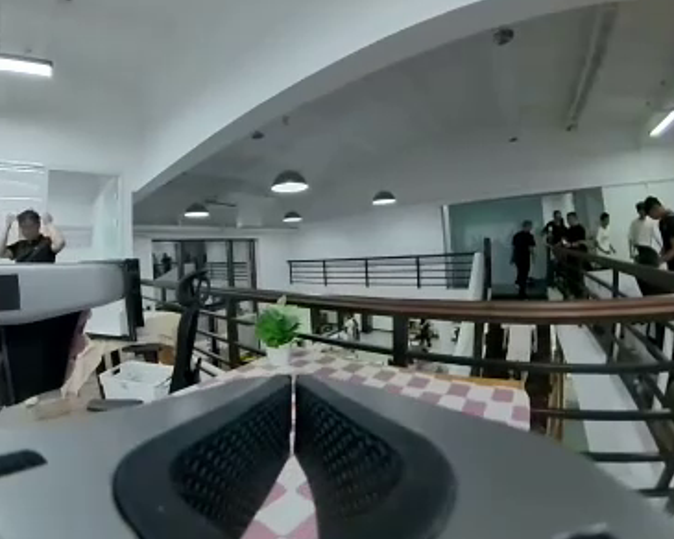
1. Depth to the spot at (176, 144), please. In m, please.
2.183
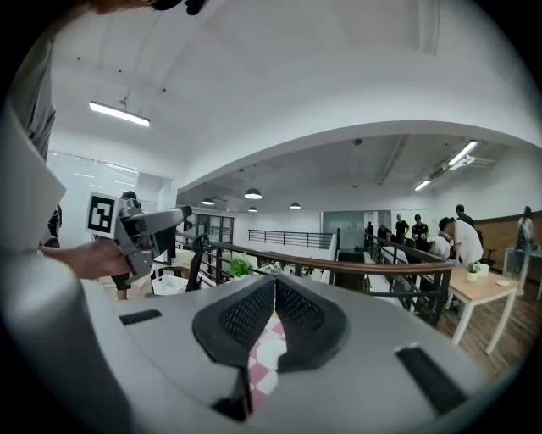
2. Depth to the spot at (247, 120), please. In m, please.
1.695
